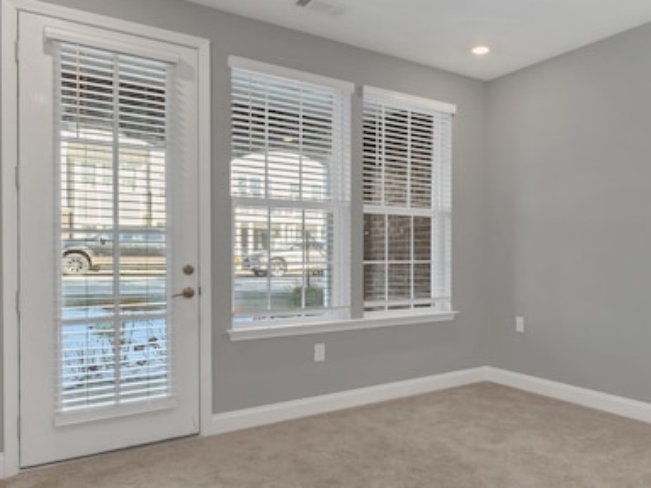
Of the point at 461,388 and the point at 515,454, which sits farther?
the point at 461,388

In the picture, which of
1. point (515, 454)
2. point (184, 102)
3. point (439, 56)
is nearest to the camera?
point (515, 454)

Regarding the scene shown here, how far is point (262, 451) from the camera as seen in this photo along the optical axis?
10.6ft

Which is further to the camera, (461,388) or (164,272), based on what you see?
(461,388)

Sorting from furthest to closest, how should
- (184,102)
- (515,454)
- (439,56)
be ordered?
(439,56) > (184,102) > (515,454)

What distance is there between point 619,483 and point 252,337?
229 centimetres

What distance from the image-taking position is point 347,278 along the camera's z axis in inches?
162

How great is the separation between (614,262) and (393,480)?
218cm

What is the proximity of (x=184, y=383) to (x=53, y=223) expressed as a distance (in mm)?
1144

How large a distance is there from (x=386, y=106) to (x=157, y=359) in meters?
2.42

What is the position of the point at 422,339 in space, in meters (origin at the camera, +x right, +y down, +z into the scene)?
(0.78, 0.76, 4.42)

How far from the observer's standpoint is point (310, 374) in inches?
155

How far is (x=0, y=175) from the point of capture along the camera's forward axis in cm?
310

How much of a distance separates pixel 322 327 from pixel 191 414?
99 centimetres

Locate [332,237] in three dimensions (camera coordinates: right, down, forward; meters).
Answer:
(0.06, -0.05, 4.09)

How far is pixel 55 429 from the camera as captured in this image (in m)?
3.19

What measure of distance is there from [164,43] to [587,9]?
2564 mm

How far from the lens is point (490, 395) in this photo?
4.22m

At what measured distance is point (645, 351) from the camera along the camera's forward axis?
11.3ft

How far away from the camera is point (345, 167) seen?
162 inches

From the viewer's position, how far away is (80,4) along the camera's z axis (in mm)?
3300

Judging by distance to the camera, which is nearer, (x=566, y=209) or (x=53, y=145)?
(x=53, y=145)

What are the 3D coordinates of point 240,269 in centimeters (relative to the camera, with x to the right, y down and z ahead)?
(-52, 17, 372)
